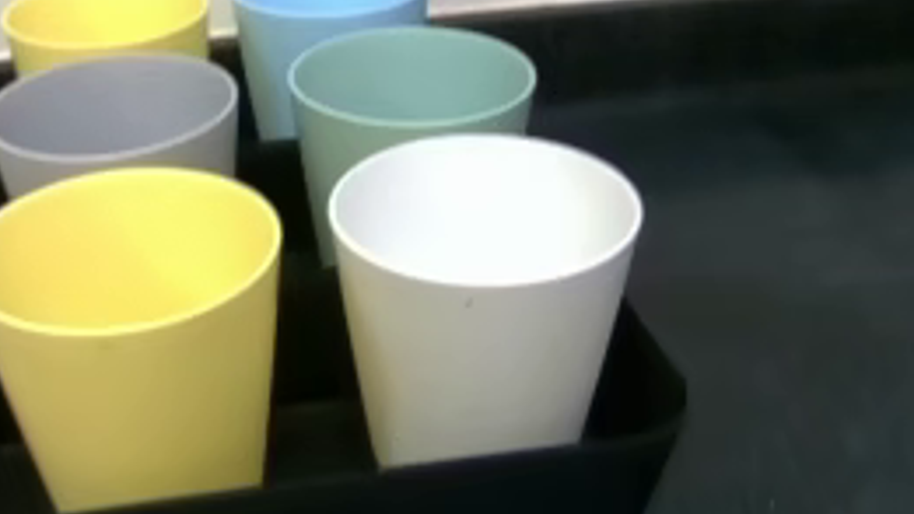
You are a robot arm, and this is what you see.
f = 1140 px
Q: Measured against the white cup located at (x=485, y=222), does the yellow cup located at (x=117, y=267) sit left or right in the frame?
Options: right | left
A: left
Q: Does the white cup located at (x=485, y=222) measure more than 130 millimetres in width?
Options: Yes | No
A: No
